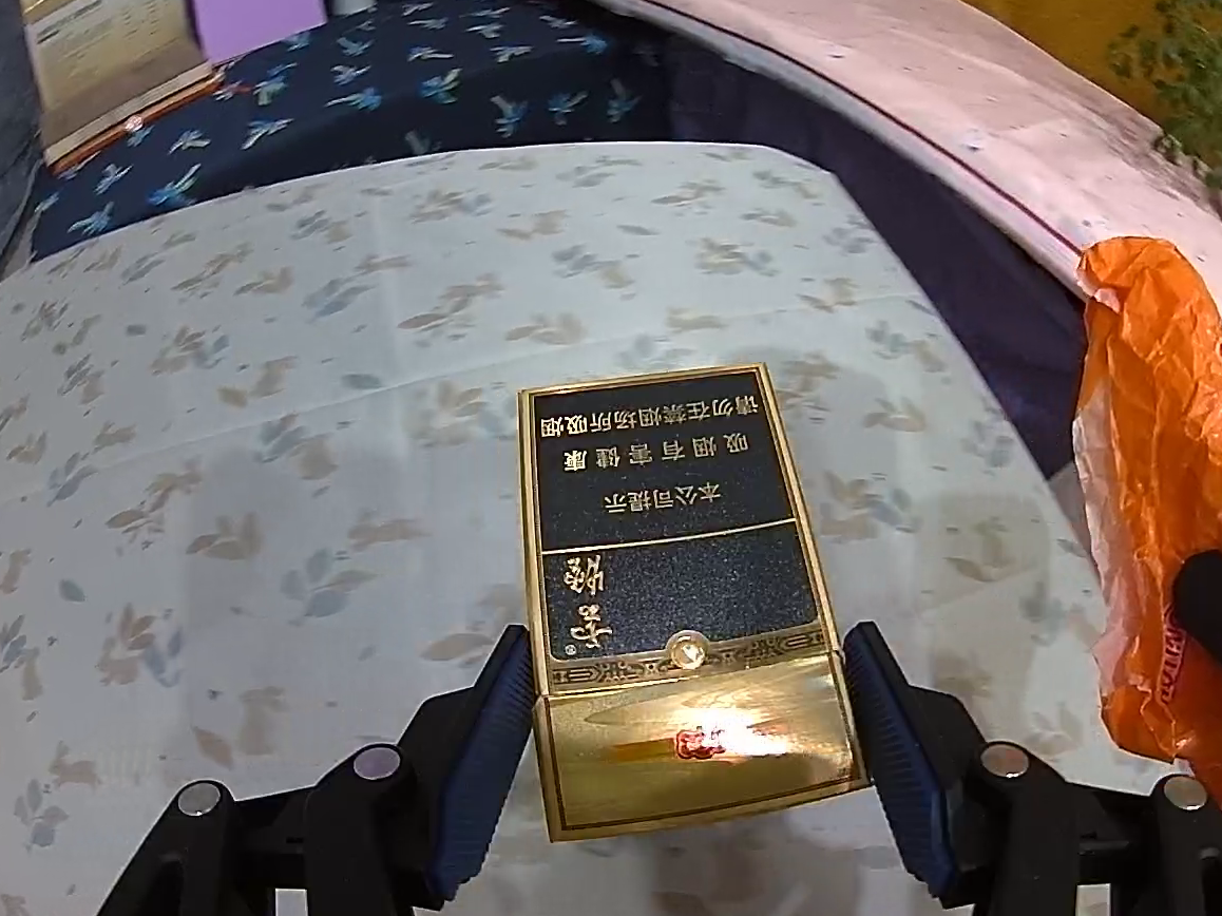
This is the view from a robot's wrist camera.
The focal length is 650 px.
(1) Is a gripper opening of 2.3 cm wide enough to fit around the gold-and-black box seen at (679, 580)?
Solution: No.
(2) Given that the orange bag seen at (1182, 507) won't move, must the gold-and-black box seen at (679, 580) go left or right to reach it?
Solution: right
